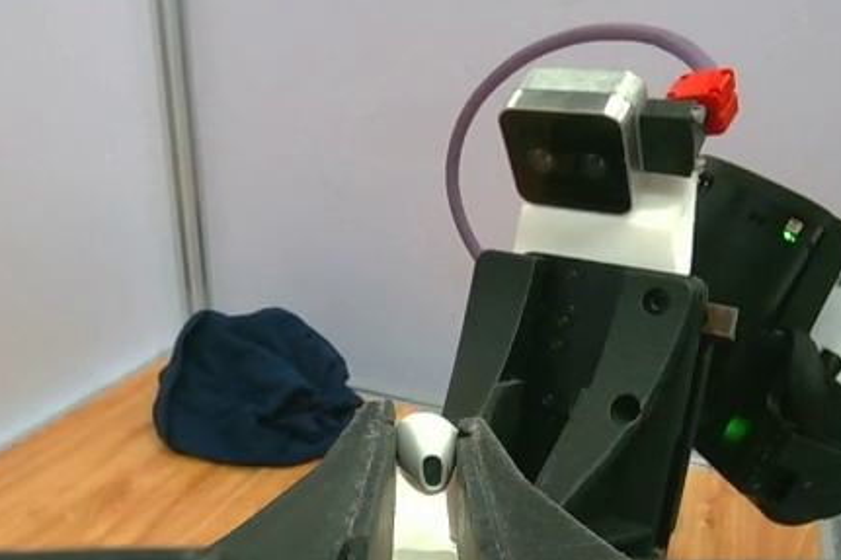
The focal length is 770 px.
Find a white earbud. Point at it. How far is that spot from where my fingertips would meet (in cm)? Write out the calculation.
Where the fingertips would meet: at (425, 427), depth ≈ 14.9 cm
White earbud: at (424, 434), depth ≈ 14.3 cm
Ahead = object depth - fingertip depth = 14.3 - 14.9 = -0.6 cm
Right of the fingertips ≈ 0.0 cm
Down from the fingertips ≈ 0.1 cm
Total distance = sqrt(ahead^2 + right^2 + down^2) = sqrt((-0.6)^2 + 0.0^2 + 0.1^2) = 0.6 cm
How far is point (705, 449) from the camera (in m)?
0.331
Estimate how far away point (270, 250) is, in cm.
91.8
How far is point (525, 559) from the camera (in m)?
0.078
